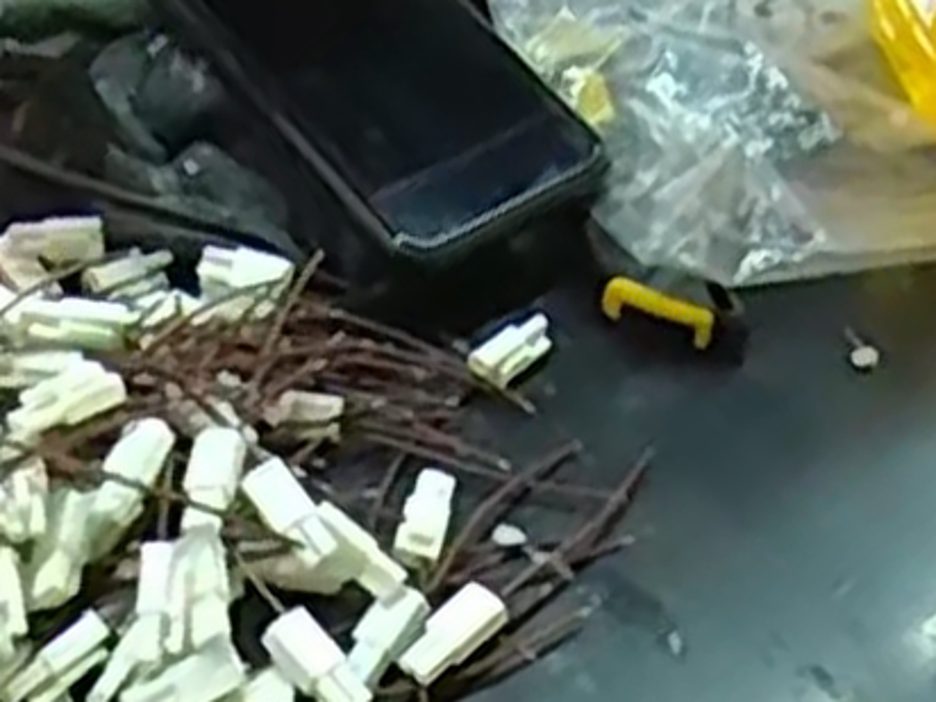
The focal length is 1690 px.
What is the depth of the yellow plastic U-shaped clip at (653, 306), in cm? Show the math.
Edges: (601, 291), (713, 331)
True size ≈ 3.2 cm
Apparent size = √((713 − 601)² + (331 − 291)²) = 119 px
Depth = focal length × true size / apparent size = 1690 × 3.2 / 119 = 45.4 cm
